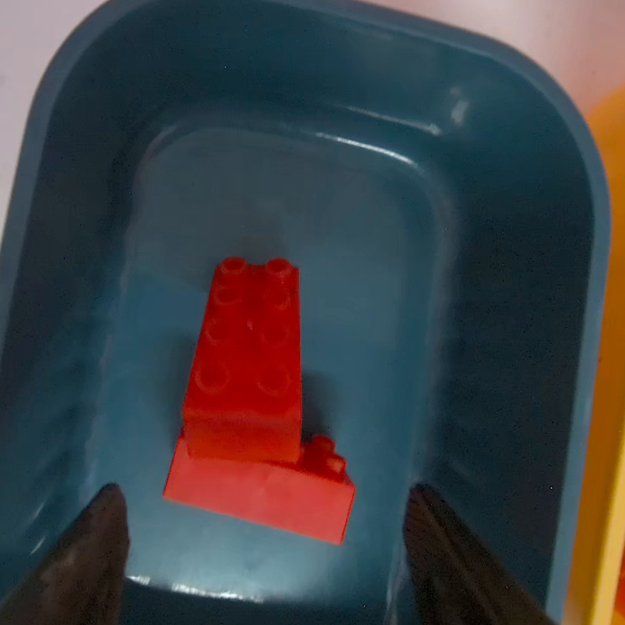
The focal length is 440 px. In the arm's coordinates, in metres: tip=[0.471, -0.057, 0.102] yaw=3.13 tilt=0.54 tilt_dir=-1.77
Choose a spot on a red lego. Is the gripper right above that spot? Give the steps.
Red lego: pixel (243, 397)
Spot straight below the gripper: (239, 412)
Error right in the picture: about -0.002 m
Error up in the picture: about 0.019 m
Picture right, in the arm's axes = (cos(yaw), sin(yaw)) = (cos(3.13), sin(3.13)) = (-1.000, 0.012)
Picture up, in the arm's axes = (-sin(yaw), cos(yaw)) = (-0.012, -1.000)
Move = error right * picture right + error up * picture up = -0.002 * (-1.000, 0.012) + 0.019 * (-0.012, -1.000) = (0.002, -0.019) m
Target = tip + move = (0.471, -0.057) + (0.002, -0.019) = (0.473, -0.076) m
Distance to move = sqrt(0.002^2 + (-0.019)^2) = 0.019 m
Lined up (within 0.02 m)? 0.019 < 0.02, so yes
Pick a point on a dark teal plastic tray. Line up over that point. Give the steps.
Dark teal plastic tray: pixel (252, 118)
Spot straight below the gripper: (239, 412)
Error right in the picture: about 0.005 m
Error up in the picture: about 0.110 m
Picture right, in the arm's axes = (cos(yaw), sin(yaw)) = (cos(3.13), sin(3.13)) = (-1.000, 0.012)
Picture up, in the arm's axes = (-sin(yaw), cos(yaw)) = (-0.012, -1.000)
Move = error right * picture right + error up * picture up = 0.005 * (-1.000, 0.012) + 0.110 * (-0.012, -1.000) = (-0.006, -0.110) m
Target = tip + move = (0.471, -0.057) + (-0.006, -0.110) = (0.465, -0.167) m
Distance to move = sqrt((-0.006)^2 + (-0.110)^2) = 0.110 m
Lined up to begin with (within 0.02 m)? 0.110 >= 0.02, so no
